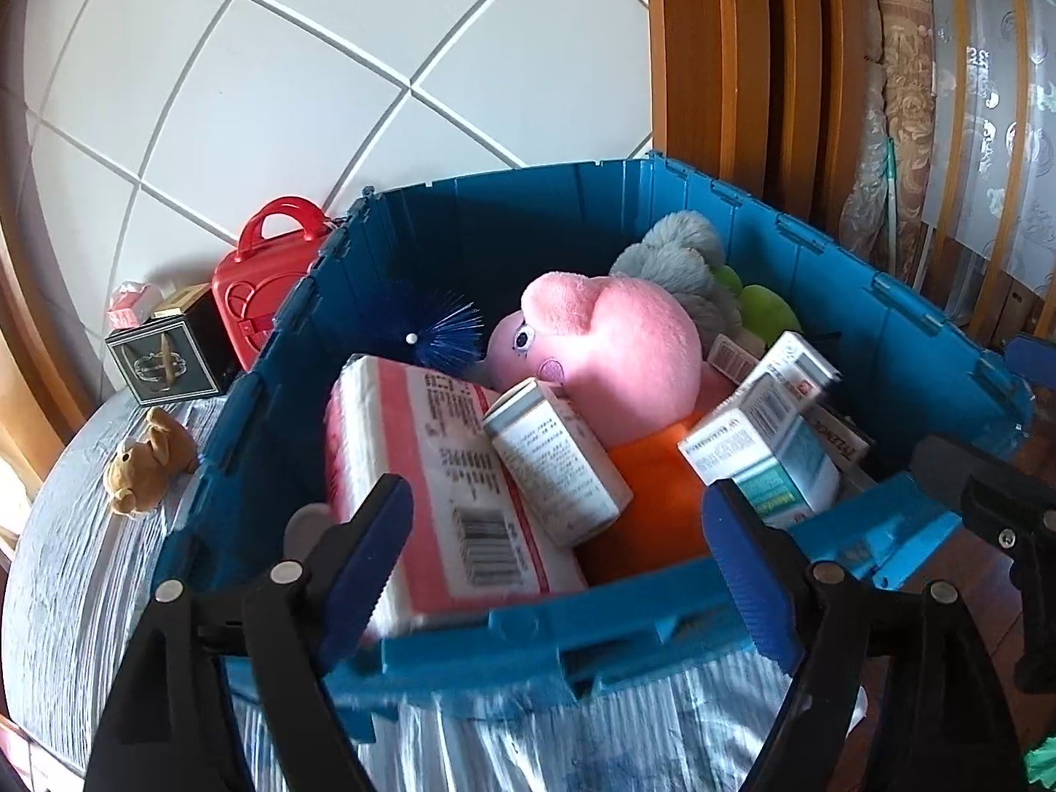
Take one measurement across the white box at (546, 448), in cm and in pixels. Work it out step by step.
True size ≈ 6.2 cm
Opposite edges: (509, 390), (600, 530)
Size in pixels = √((600 − 509)² + (530 − 390)²) = 167 px
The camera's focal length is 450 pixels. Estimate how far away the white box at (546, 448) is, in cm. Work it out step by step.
Distance from the camera = focal length × true size ÷ size in pixels = 450 × 6.2 ÷ 167 = 16.7 cm
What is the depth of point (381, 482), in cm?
10.0
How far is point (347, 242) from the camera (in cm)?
36.0
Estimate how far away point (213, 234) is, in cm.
64.5
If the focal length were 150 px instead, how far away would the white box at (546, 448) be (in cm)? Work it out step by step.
Distance from the camera = focal length × true size ÷ size in pixels = 150 × 6.2 ÷ 167 = 5.6 cm
